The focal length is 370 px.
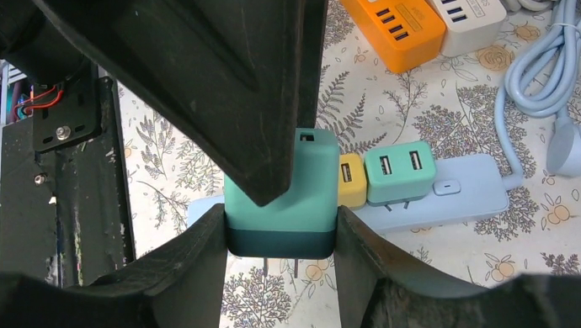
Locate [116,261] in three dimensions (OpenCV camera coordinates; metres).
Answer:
(-0.147, 0.083, 0.302)

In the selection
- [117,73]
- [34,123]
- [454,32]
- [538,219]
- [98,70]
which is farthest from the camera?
[98,70]

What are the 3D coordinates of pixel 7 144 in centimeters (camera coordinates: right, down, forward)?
(-29.2, -2.0, 36.6)

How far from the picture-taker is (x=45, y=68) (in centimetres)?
35.3

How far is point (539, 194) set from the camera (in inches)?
10.68

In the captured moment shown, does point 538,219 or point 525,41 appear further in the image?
point 525,41

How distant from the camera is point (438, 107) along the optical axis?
31.1 centimetres

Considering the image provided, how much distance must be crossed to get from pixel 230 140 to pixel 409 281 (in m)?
0.058

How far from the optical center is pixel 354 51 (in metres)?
0.346

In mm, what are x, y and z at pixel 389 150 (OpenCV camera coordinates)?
(60, -8, 224)

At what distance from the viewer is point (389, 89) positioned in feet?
1.066

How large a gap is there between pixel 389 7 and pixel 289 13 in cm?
27.2

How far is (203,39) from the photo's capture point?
0.288 feet

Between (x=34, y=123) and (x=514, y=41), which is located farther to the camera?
(x=34, y=123)

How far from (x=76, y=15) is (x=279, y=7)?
4.5 centimetres

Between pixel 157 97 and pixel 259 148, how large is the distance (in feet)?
0.098

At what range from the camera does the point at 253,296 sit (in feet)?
0.901

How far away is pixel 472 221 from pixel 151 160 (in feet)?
0.907

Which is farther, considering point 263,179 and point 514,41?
point 514,41

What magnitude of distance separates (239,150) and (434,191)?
19.2cm

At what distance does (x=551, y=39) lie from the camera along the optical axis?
0.291 metres

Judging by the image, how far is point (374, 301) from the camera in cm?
7.9

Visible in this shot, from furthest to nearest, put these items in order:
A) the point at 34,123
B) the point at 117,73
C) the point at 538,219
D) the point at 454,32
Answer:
1. the point at 34,123
2. the point at 454,32
3. the point at 538,219
4. the point at 117,73
